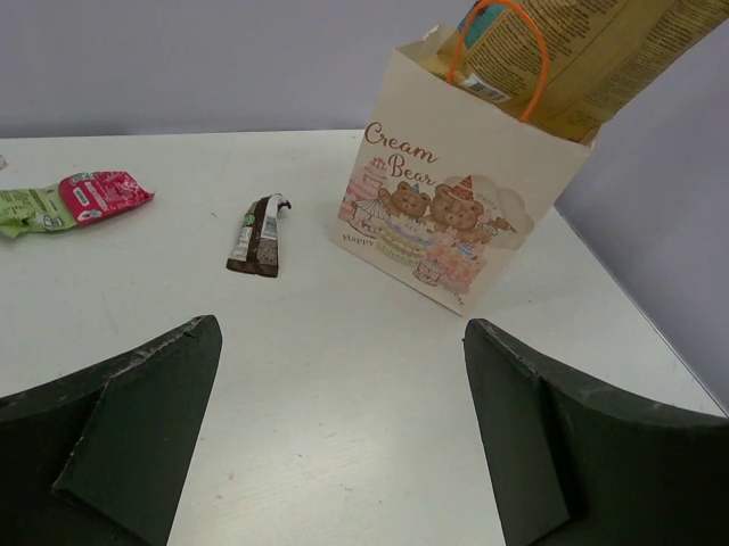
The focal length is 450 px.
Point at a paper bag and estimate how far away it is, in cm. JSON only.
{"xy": [453, 181], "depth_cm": 46.6}
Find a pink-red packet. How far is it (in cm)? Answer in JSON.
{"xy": [95, 196], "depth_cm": 52.8}
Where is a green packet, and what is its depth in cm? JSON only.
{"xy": [29, 211], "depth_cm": 49.2}
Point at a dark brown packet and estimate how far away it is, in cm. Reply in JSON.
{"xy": [254, 256], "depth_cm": 54.9}
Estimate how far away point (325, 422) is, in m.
0.463
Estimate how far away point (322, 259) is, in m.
0.593
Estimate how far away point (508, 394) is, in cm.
10.6
